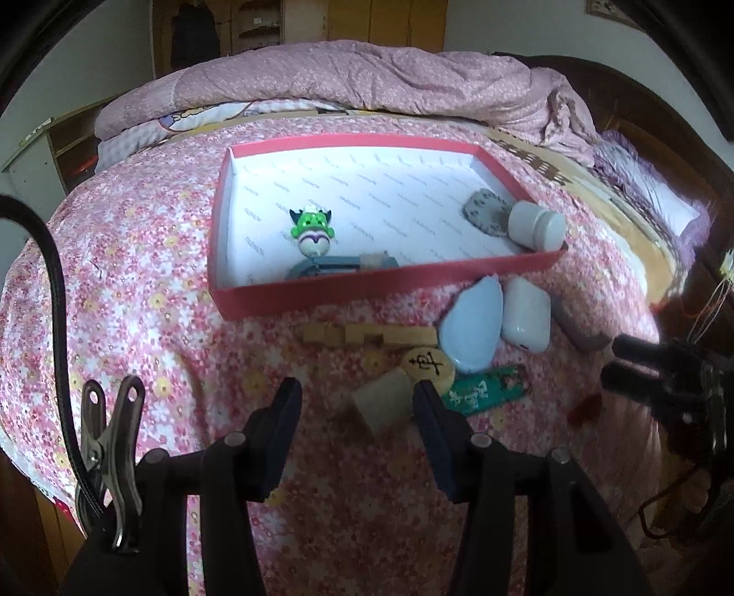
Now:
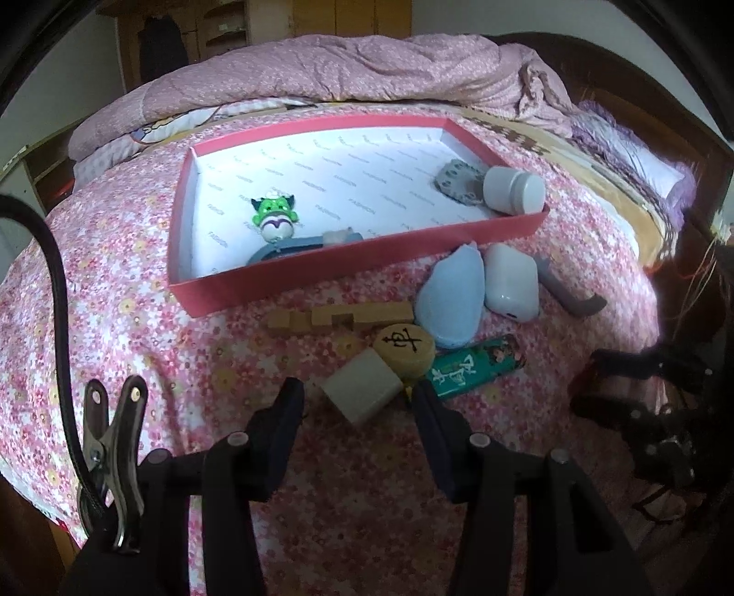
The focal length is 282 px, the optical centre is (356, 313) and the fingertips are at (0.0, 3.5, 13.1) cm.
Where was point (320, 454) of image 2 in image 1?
[342, 460]
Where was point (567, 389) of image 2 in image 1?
[566, 418]
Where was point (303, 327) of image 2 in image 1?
[336, 342]
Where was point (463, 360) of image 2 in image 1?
[477, 385]
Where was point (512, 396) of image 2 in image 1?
[517, 420]
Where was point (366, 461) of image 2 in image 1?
[382, 470]
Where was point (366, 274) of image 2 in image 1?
[396, 297]
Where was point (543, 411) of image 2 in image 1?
[543, 436]
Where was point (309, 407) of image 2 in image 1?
[334, 416]
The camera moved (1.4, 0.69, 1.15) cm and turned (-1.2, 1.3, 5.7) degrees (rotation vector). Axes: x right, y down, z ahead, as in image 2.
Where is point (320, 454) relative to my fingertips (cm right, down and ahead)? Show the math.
Same point in image 1: (342, 460)
Lens distortion: too large to triangulate
Estimated depth ≈ 11.8 cm
Right of the camera ≈ -1.6 cm
Down from the camera ≈ 6.5 cm
Offset = (right, down, depth) − fingertips = (-1.6, 6.5, 11.8) − (0.0, 3.5, 13.1) = (-1.6, 3.0, -1.3) cm
Is that point where the fingertips would close? no
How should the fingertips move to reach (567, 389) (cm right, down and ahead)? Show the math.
Same point in image 1: (566, 418)
Lens distortion: too large to triangulate
Estimated depth ≈ 14.3 cm
Right of the camera ≈ 14.0 cm
Down from the camera ≈ 5.1 cm
Offset = (right, down, depth) − fingertips = (14.0, 5.1, 14.3) − (0.0, 3.5, 13.1) = (14.0, 1.6, 1.2) cm
Is that point where the fingertips would close? no
